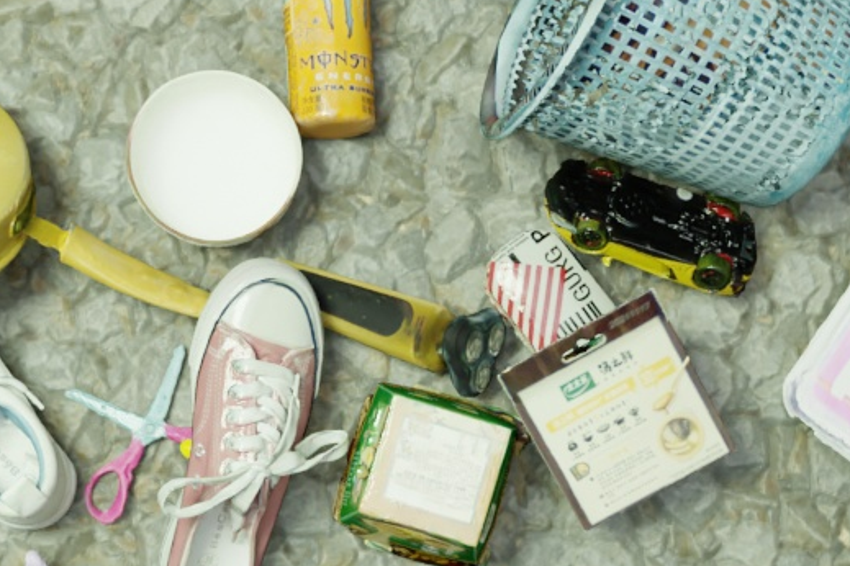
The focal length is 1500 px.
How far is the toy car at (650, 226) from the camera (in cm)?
101.7
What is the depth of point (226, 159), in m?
0.963
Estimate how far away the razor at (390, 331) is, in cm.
100.1
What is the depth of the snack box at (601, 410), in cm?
97.0
